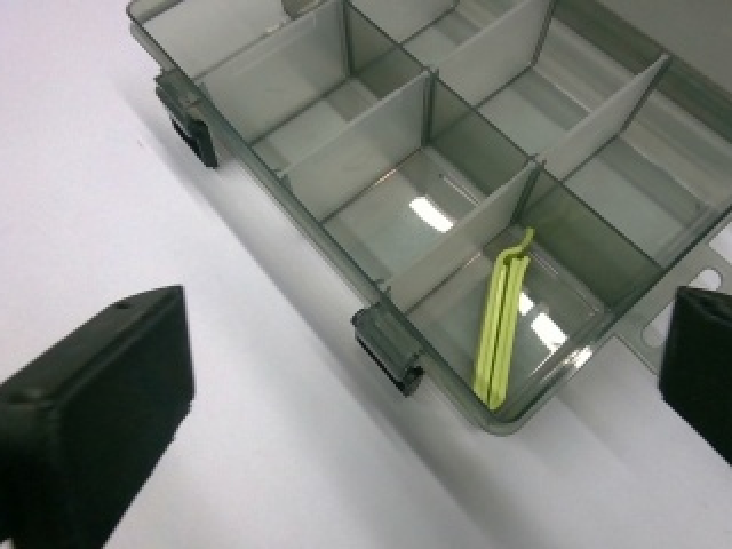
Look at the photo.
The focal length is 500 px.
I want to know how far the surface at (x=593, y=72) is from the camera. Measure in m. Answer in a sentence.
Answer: The distance between the lens and the surface at (x=593, y=72) is 0.205 metres.
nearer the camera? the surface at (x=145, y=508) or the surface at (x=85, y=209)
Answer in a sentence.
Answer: In the depth comparison of the surface at (x=145, y=508) and the surface at (x=85, y=209), the closer one is the surface at (x=145, y=508).
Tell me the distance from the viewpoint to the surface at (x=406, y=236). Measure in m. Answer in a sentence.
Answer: By my estimate, the surface at (x=406, y=236) is 0.187 metres from the camera.
